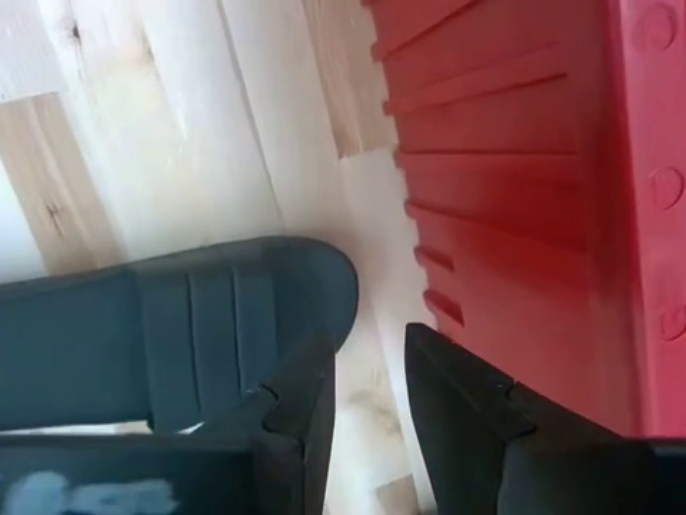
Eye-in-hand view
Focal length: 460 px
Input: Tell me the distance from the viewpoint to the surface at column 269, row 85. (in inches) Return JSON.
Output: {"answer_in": 10.5}
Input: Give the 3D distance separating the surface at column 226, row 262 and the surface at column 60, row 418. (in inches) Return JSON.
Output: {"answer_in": 4.9}
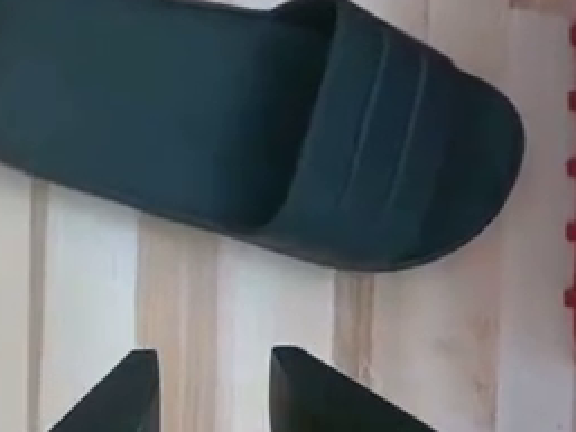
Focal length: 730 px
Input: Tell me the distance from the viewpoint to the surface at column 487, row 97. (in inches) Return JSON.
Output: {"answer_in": 13.1}
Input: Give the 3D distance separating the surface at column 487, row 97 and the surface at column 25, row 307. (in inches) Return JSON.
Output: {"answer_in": 8.4}
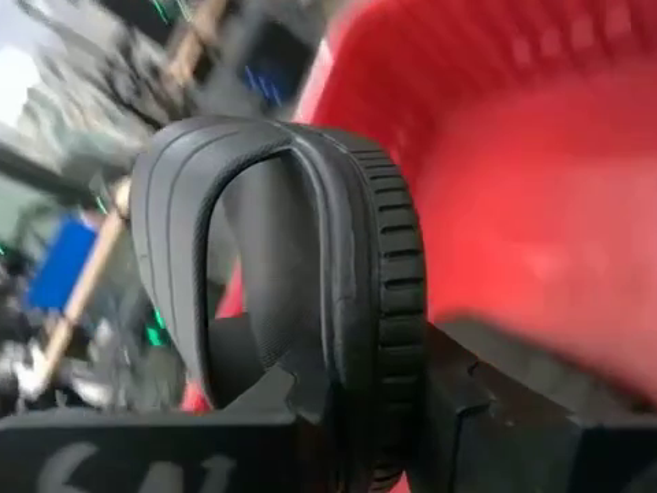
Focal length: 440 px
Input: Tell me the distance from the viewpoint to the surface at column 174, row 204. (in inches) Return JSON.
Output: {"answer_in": 4.9}
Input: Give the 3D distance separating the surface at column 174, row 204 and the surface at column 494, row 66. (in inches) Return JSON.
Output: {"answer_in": 20.8}
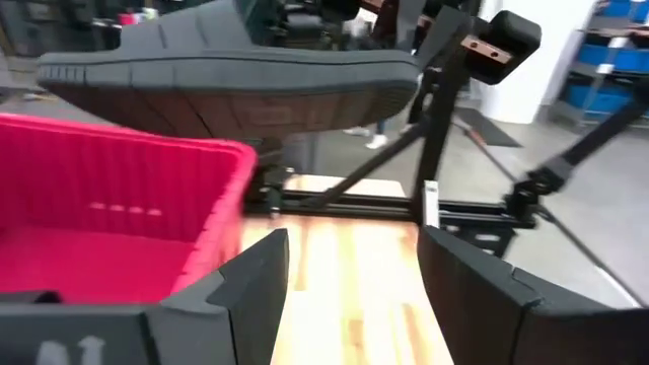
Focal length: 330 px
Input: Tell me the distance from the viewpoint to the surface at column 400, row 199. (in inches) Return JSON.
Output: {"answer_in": 31.1}
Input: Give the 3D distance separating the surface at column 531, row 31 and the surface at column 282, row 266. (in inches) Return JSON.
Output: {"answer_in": 11.6}
